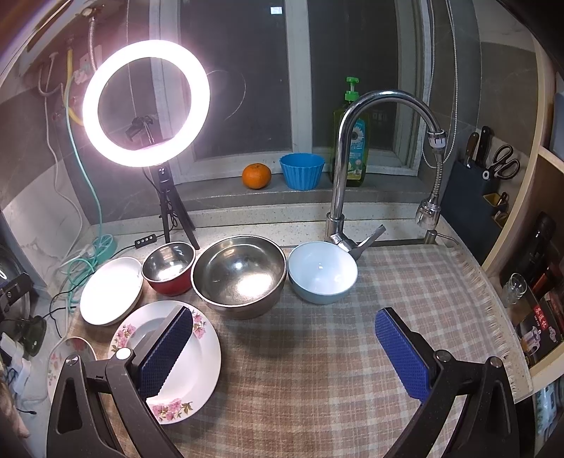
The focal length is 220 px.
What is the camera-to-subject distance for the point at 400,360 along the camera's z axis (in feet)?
0.244

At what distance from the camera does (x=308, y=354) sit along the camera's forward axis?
278 millimetres

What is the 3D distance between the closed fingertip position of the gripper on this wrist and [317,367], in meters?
0.193

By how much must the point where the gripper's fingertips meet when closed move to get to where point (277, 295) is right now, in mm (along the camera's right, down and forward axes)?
(-9, 34, 173)

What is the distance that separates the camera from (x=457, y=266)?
1.248 feet

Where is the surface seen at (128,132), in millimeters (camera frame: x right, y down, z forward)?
(-345, -250, 346)

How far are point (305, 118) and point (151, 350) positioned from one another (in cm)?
60.1

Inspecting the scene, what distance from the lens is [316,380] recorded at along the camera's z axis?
249mm

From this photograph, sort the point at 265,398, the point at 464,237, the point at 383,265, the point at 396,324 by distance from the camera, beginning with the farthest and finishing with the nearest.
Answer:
1. the point at 464,237
2. the point at 383,265
3. the point at 265,398
4. the point at 396,324

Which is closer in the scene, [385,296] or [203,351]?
[203,351]

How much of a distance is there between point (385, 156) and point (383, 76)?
0.272m

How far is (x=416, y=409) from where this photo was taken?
0.192m

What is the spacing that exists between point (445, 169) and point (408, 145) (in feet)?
0.566

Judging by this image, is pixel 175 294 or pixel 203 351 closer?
pixel 203 351

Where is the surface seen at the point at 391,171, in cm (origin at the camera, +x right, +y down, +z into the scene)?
(34.0, -23.1, 60.1)

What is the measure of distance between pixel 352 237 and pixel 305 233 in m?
0.118

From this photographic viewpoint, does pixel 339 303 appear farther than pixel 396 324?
Yes

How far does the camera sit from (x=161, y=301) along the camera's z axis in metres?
0.317

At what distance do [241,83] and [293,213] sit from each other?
0.388 meters

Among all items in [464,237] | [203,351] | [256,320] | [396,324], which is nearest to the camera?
[396,324]

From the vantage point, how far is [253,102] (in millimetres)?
492

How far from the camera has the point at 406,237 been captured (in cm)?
50.8

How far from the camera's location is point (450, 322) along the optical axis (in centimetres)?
28.4

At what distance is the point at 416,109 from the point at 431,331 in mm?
357

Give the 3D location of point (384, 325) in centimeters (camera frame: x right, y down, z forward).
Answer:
(5.1, 4.0, 9.5)

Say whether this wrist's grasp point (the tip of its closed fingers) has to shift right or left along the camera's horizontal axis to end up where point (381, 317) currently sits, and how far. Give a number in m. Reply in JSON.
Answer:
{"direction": "right", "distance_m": 0.049}

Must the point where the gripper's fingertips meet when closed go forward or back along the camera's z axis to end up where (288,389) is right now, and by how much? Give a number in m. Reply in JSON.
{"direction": "forward", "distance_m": 0.112}
